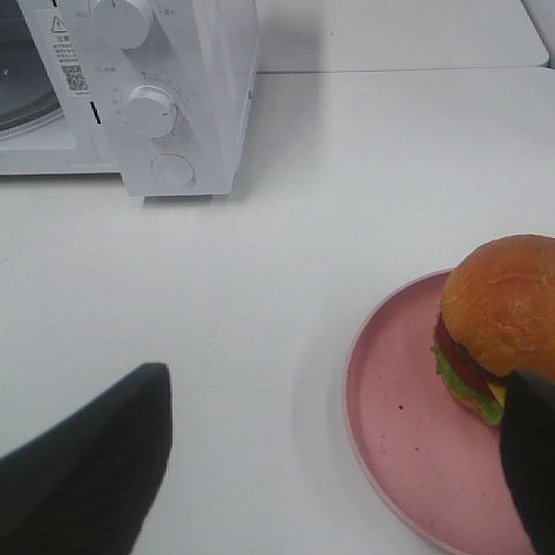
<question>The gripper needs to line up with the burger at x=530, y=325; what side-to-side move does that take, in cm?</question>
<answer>Right 10.8 cm</answer>
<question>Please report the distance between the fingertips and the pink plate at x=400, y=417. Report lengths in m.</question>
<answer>0.267 m</answer>
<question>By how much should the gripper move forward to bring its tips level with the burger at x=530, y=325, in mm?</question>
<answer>186 mm</answer>
